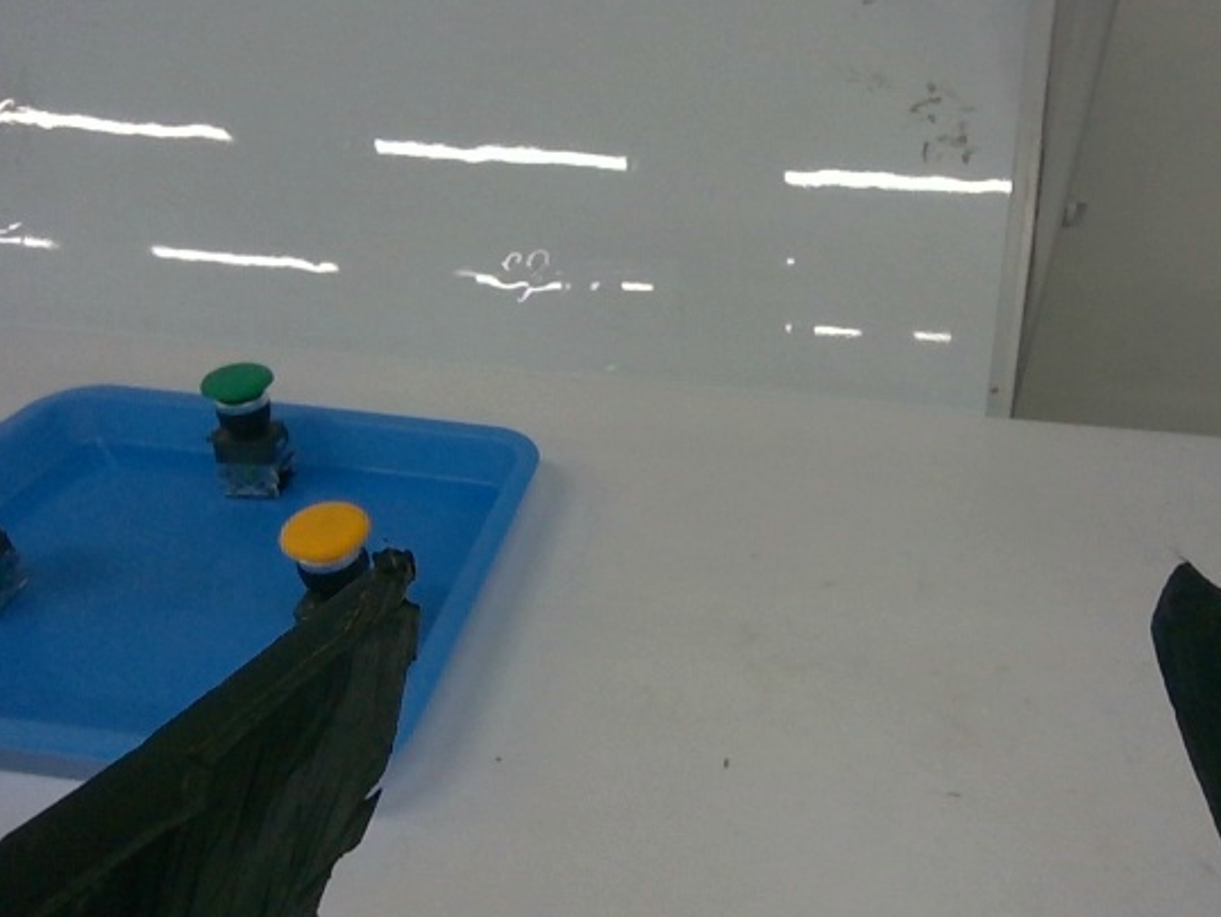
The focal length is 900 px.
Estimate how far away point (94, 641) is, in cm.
43.8
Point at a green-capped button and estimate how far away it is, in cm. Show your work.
Position in the image: (230, 384)
Endpoints: (200, 384), (268, 384)
Size in pixels = 268 − 200 = 68 px
Real size ≈ 3.8 cm
Distance = focal length × real size ÷ size in pixels = 900 × 3.8 ÷ 68 = 50.3 cm
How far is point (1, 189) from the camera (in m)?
0.725
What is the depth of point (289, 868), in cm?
7.6
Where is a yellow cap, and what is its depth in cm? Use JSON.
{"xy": [327, 532], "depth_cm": 40.8}
